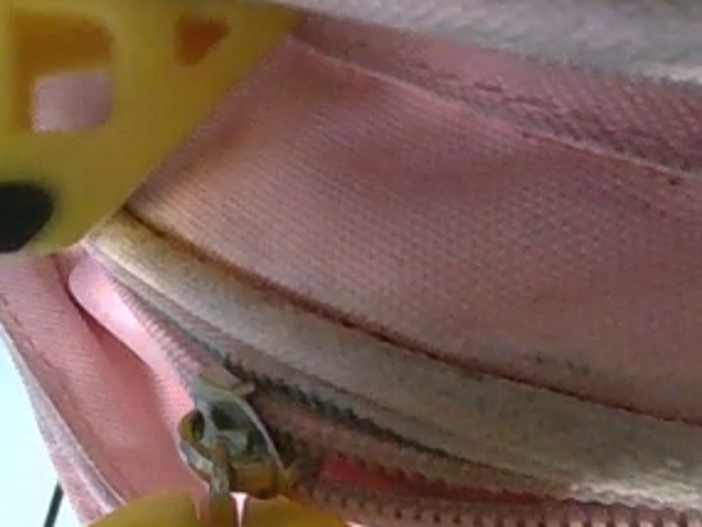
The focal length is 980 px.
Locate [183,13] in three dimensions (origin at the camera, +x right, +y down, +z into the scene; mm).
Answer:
(-16, -24, 90)

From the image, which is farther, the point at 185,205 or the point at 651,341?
the point at 185,205

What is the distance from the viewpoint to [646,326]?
0.081 metres

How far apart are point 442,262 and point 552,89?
17 millimetres

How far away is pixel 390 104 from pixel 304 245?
0.016 metres

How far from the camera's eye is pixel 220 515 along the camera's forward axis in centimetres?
8.6

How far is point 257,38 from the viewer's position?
9.4 cm

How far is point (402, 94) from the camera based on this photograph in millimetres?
95

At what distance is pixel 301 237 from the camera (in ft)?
0.311

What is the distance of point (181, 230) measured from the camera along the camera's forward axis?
103 mm

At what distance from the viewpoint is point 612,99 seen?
0.268ft

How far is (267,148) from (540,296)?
32 mm

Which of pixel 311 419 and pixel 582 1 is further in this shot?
pixel 311 419

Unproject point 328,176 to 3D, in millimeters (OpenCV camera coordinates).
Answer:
(-2, -9, 95)

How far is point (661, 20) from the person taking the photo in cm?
6.7

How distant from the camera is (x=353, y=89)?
9.8 centimetres

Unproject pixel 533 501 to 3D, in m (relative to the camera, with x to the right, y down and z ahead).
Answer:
(0.015, 0.020, 0.087)

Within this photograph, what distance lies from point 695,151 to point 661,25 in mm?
17

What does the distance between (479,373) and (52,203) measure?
0.131ft
